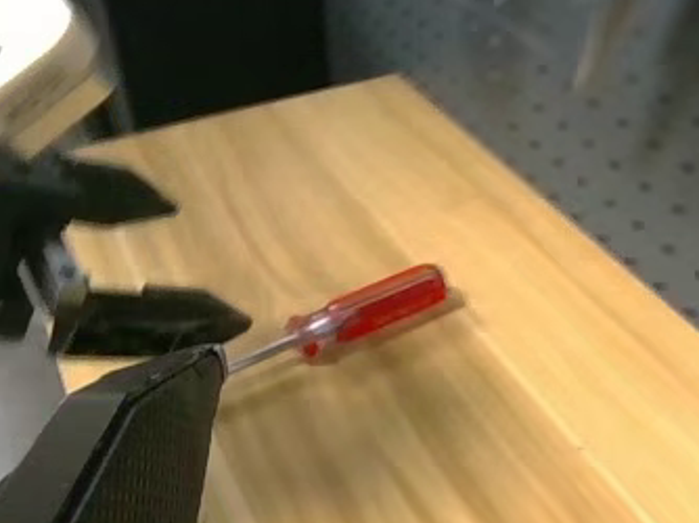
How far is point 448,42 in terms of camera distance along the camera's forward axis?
0.536 m

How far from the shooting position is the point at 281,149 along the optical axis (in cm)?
56.2

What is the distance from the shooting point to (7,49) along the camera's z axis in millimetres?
238

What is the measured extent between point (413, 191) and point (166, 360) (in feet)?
1.369

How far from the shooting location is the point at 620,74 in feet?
1.256

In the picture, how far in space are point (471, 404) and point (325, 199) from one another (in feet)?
0.614

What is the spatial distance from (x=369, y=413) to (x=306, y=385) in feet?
0.115

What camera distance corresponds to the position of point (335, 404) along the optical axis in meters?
0.378

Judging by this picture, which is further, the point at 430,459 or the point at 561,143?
the point at 561,143

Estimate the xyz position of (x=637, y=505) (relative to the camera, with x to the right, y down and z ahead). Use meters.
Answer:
(0.116, 0.099, 0.318)

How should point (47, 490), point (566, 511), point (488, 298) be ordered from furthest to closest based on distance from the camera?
point (488, 298), point (566, 511), point (47, 490)

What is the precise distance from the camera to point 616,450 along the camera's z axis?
0.341 m

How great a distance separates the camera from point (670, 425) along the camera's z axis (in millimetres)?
349

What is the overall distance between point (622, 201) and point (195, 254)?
0.776ft

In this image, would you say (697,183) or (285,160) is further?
(285,160)

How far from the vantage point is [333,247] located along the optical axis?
47.0cm

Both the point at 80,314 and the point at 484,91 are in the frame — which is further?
the point at 484,91

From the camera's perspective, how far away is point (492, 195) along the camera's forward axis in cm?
49.5

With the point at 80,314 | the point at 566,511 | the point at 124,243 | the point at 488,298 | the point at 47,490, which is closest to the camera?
the point at 47,490

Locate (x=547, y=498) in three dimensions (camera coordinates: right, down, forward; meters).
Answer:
(0.081, 0.097, 0.325)

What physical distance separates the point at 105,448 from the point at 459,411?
11.99 inches

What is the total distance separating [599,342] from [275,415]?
0.159 metres

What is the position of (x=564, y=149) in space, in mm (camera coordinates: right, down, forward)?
(118, -61, 447)
